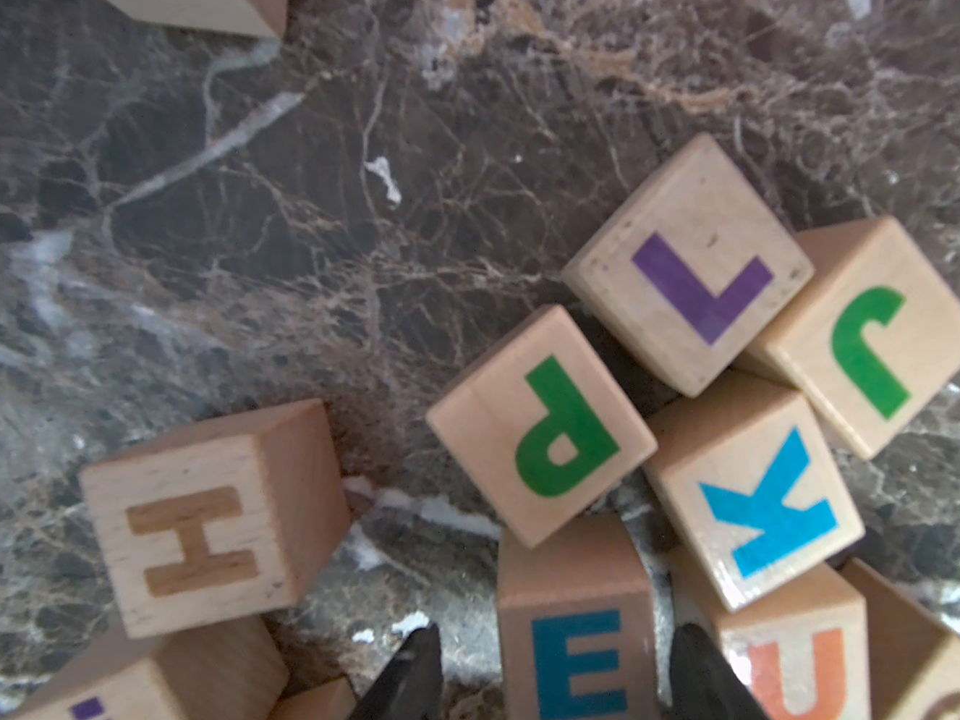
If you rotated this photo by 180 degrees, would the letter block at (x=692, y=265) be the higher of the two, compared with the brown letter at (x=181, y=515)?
No.

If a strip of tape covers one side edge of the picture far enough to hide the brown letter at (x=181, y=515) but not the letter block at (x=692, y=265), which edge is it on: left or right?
Left.

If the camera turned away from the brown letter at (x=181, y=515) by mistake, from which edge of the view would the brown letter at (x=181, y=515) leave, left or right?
Left.

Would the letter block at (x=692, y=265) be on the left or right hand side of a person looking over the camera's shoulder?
Right.

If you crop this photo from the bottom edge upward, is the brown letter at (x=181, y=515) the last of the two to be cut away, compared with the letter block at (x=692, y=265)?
No.

